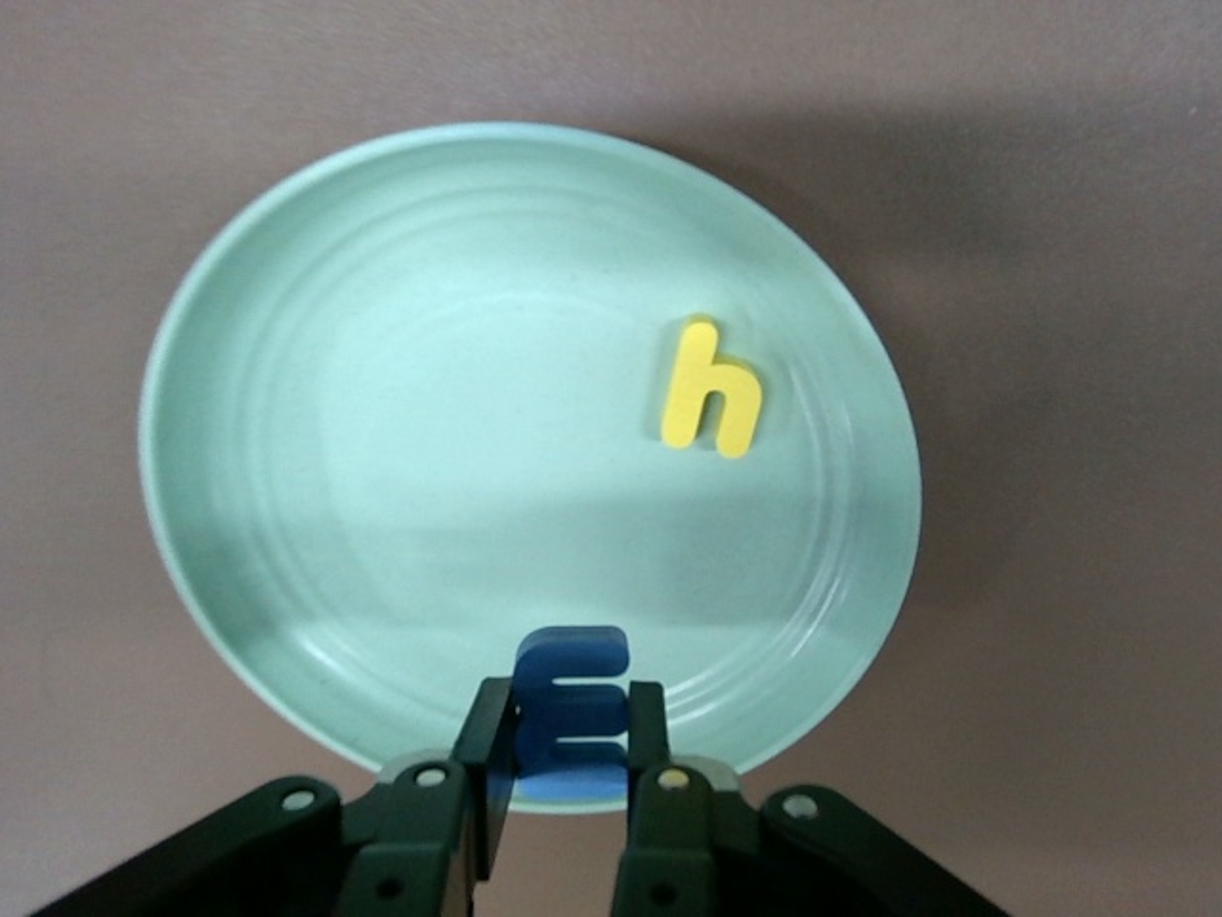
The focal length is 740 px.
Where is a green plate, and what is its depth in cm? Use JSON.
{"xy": [382, 478], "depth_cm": 21.3}
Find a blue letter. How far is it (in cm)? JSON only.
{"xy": [569, 711], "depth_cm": 14.8}
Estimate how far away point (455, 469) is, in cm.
21.0
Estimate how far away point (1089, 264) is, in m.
0.179
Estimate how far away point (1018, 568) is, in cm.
21.6
